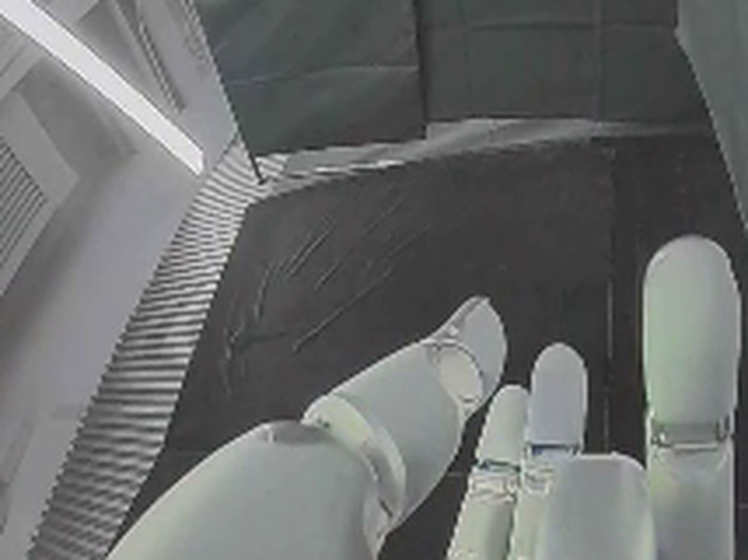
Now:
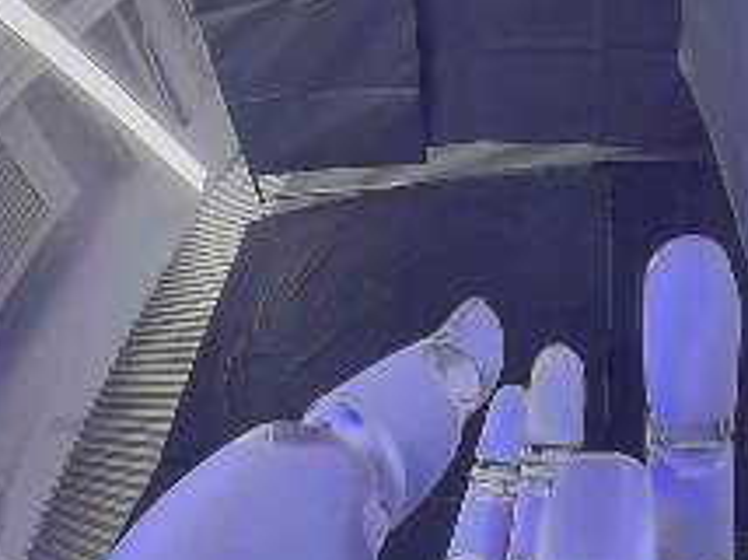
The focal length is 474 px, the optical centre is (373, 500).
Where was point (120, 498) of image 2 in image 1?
[125, 484]
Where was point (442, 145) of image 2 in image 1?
[441, 121]
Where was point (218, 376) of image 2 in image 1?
[220, 359]
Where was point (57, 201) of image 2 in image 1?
[56, 189]
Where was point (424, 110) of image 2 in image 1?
[423, 87]
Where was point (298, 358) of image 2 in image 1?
[300, 338]
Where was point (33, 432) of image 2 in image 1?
[36, 420]
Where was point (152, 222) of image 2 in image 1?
[151, 207]
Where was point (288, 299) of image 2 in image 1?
[289, 279]
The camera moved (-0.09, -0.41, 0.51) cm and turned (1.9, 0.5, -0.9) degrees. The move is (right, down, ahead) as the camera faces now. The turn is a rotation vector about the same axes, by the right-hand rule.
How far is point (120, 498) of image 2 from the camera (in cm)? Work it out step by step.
Match in image 1: (125, 484)
Lens distortion: too large to triangulate
Estimated depth ≈ 117.8 cm
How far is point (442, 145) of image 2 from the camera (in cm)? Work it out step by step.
Match in image 1: (441, 121)
Lens distortion: too large to triangulate
Estimated depth ≈ 115.1 cm
